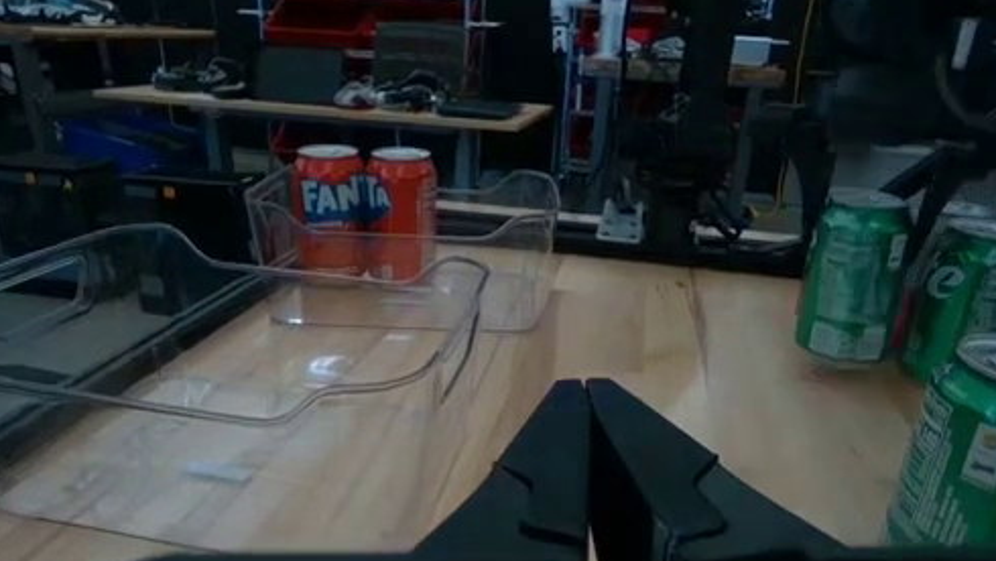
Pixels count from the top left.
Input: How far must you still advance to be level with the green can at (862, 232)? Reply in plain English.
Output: Looking down the gripper's axis, the fingertips are behind the green can at (862, 232) by 35.8 cm.
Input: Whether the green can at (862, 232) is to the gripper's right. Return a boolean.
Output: True
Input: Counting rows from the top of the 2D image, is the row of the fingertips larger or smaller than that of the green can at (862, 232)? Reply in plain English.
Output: The row number is larger for the fingertips.
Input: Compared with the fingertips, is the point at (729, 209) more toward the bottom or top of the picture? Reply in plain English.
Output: The point at (729, 209) is nearer the top of the picture than the fingertips.
